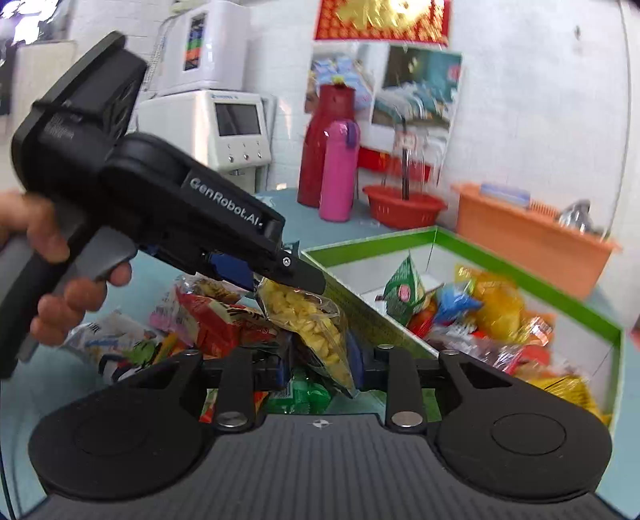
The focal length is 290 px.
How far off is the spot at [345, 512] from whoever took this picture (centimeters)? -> 3.3cm
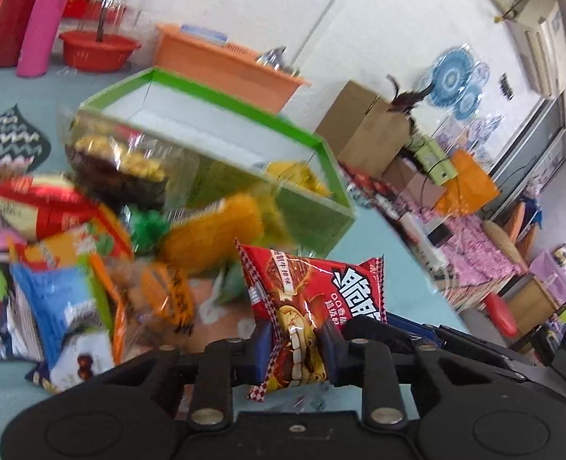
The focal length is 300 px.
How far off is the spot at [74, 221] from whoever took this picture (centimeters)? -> 15.2cm
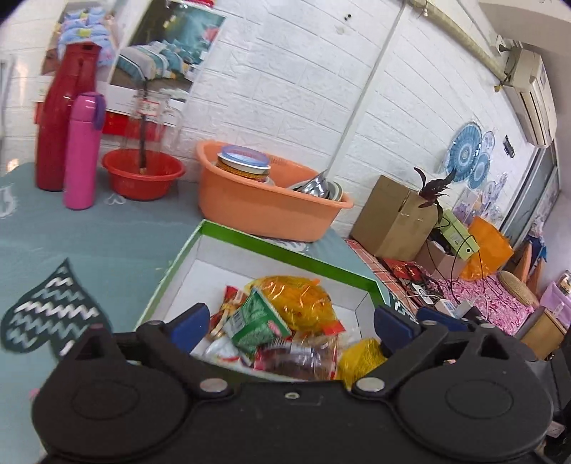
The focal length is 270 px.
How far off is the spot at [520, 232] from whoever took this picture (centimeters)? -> 201.5cm
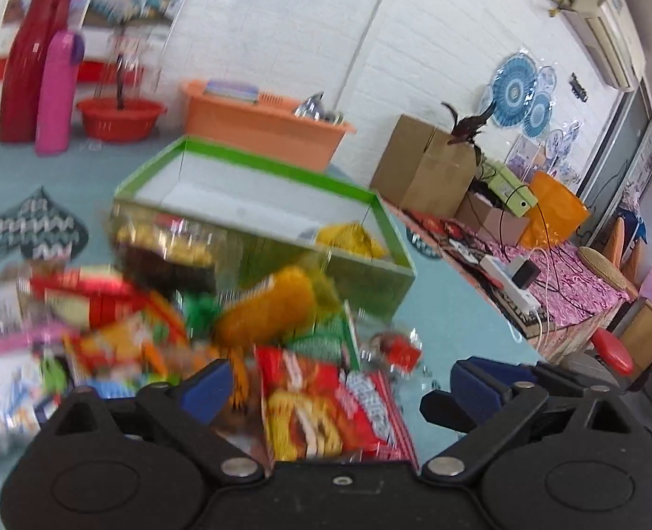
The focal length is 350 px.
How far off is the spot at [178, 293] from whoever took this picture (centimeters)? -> 23.3cm
